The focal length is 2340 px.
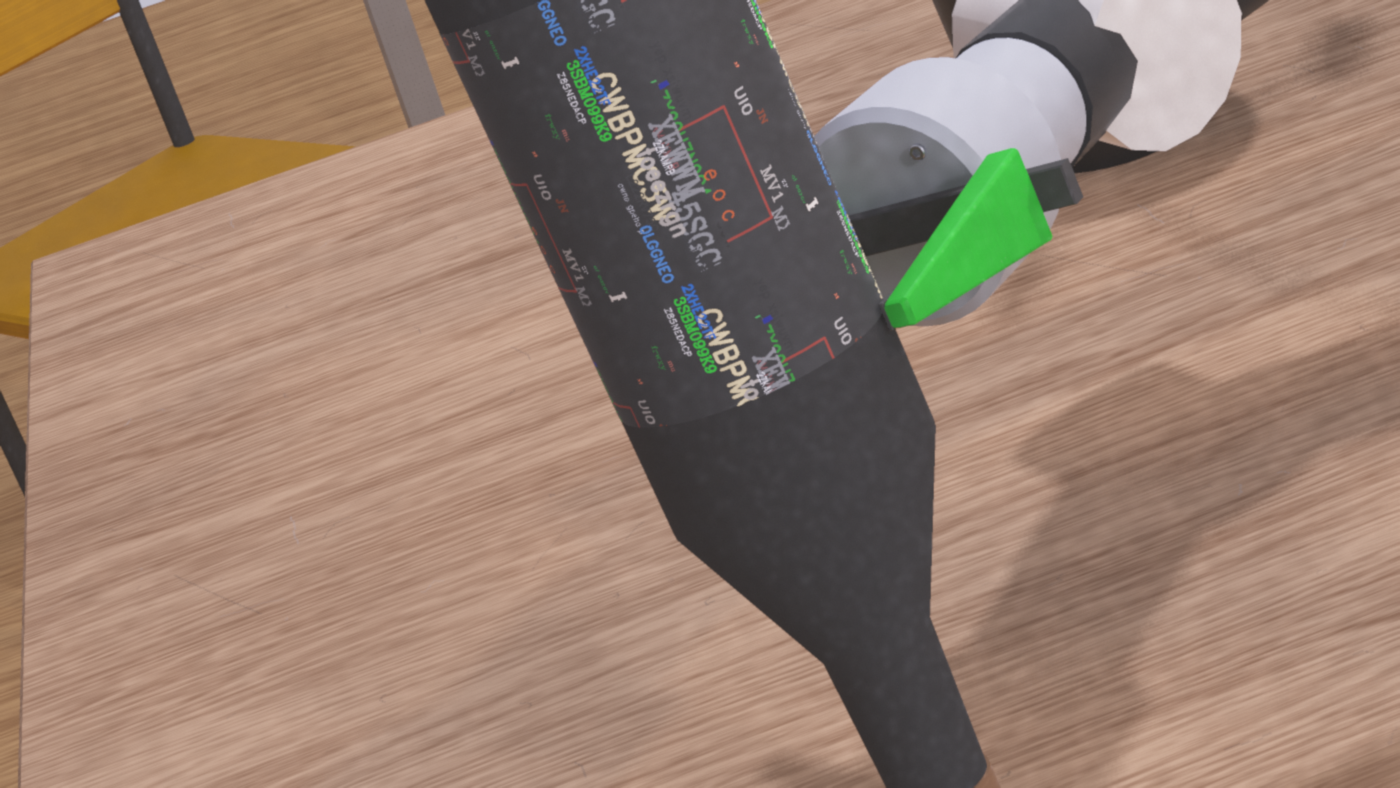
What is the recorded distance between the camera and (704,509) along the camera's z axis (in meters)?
0.596

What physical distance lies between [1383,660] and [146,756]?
0.420m

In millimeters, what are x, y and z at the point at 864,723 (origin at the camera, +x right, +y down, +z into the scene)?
(45, 89, 634)

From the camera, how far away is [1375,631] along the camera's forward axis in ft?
2.284

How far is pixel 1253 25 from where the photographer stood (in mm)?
1124

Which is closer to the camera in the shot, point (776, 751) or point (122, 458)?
point (776, 751)

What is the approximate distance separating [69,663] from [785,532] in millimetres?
408

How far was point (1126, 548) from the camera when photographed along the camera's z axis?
769 millimetres

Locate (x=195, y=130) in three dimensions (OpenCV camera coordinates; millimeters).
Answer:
(-972, -508, 4504)

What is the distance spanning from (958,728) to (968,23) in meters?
0.281

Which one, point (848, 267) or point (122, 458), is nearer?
point (848, 267)

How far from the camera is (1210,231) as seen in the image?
0.949m

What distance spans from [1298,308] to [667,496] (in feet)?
1.185

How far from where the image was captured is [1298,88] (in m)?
1.047

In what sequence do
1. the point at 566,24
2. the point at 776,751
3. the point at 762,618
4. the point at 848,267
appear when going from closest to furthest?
the point at 566,24
the point at 848,267
the point at 776,751
the point at 762,618

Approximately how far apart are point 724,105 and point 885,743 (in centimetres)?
18.4

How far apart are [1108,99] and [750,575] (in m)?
0.235

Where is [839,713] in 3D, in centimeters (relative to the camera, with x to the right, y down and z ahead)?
(4.4, 10.0, 73.3)

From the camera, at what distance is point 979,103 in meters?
0.678

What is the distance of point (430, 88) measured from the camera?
3517 millimetres

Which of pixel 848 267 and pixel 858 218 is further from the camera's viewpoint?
pixel 858 218

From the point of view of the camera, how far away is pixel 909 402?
0.601 metres

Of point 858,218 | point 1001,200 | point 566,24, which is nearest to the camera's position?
point 566,24
